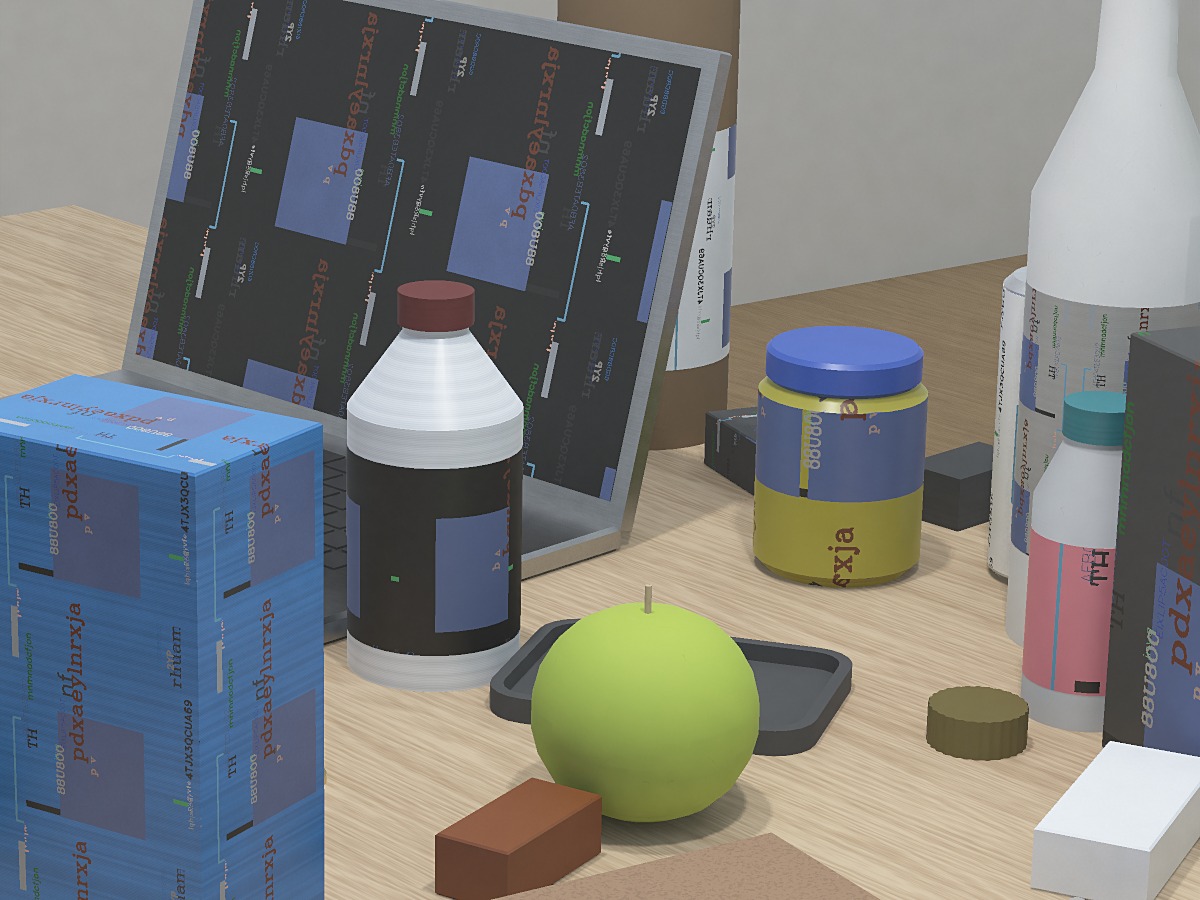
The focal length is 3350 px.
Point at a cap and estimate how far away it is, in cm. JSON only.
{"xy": [977, 723], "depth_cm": 125.2}
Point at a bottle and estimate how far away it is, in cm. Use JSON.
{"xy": [1074, 567], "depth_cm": 126.9}
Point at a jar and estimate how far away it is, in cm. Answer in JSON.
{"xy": [840, 456], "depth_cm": 141.7}
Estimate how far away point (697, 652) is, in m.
1.166
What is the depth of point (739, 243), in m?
4.434
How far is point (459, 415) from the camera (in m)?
1.284
